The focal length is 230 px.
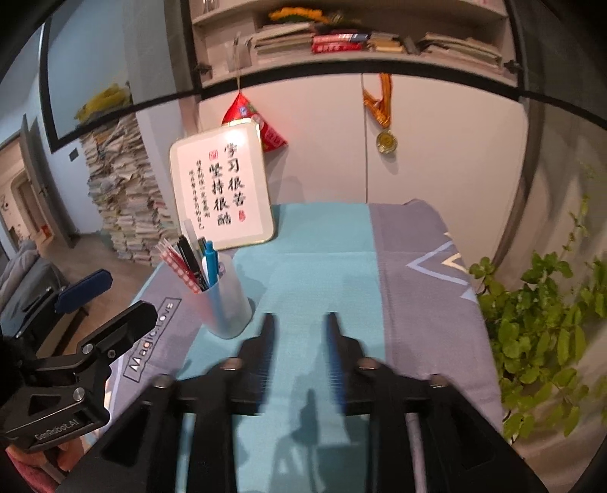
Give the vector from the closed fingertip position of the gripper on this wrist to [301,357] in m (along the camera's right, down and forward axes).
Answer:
(-0.001, 0.080, 0.133)

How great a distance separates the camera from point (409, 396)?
2.39 inches

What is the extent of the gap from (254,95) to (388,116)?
1.267 ft

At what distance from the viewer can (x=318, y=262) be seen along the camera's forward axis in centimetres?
38.5

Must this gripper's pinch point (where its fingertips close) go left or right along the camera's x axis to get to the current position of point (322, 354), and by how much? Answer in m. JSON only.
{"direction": "right", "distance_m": 0.024}

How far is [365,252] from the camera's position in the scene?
0.389 metres

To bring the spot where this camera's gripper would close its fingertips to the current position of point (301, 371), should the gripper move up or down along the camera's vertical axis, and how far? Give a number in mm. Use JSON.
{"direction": "down", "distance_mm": 93}

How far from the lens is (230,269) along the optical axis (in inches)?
10.16

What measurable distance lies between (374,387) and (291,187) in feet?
2.402

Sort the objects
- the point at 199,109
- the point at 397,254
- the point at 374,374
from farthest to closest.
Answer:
the point at 199,109 → the point at 397,254 → the point at 374,374

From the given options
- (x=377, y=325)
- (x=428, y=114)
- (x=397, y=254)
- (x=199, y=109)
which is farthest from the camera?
(x=199, y=109)

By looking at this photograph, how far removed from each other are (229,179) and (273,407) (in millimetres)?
383

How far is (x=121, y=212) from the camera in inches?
44.29

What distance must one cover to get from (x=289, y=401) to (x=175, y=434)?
0.660 feet

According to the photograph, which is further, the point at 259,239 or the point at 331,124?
the point at 331,124

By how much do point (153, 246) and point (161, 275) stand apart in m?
1.002

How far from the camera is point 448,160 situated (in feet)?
1.793

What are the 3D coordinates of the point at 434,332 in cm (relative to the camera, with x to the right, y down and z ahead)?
(17.1, 9.4, 25.6)

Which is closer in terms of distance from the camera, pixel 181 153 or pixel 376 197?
pixel 181 153

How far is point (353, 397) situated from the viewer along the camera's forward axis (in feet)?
0.214

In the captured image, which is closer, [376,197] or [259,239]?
[259,239]

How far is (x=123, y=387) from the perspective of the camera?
0.740 feet

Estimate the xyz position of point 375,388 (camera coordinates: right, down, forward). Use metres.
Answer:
(0.024, 0.042, 0.064)

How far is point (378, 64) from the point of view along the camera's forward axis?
1.450 feet

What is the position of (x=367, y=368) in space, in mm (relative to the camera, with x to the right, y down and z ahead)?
(23, 39, 74)

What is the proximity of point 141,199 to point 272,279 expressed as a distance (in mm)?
1065

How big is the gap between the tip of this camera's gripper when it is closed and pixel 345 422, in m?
0.152
